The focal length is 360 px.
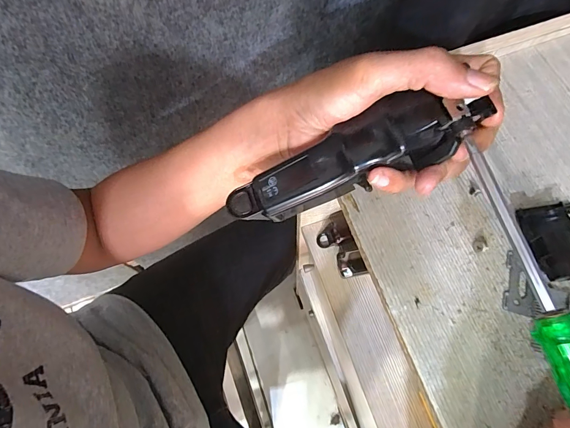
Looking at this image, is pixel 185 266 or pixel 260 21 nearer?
pixel 260 21

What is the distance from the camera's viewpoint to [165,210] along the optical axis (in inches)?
13.37

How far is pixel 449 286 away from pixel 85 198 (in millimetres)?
361

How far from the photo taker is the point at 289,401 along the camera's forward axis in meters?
1.044

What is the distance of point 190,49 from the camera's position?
1.508 ft

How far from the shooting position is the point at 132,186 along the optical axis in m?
0.349

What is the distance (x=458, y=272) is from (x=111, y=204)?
1.030 feet

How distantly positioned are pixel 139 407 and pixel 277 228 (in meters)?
0.351

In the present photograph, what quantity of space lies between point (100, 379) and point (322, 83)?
338 mm

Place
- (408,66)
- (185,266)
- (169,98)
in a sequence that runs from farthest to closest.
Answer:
(185,266), (169,98), (408,66)

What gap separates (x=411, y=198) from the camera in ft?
0.901

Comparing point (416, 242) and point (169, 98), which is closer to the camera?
point (416, 242)

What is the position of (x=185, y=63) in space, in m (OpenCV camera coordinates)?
(-0.132, -0.199, 0.476)

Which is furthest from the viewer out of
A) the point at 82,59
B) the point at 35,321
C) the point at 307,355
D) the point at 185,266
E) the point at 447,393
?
the point at 307,355

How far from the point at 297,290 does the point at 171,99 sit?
30.02 inches

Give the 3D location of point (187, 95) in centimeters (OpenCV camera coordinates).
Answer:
(-14.5, -17.3, 52.9)

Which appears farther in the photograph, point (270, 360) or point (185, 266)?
point (270, 360)

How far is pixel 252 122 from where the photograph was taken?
0.916 ft

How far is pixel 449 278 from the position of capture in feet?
0.831

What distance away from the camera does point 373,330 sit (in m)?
0.501

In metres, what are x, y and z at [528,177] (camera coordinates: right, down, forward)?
(0.181, -0.027, 0.278)

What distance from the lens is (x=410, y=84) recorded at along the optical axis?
20.7 cm

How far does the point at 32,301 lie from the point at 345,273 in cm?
35.8
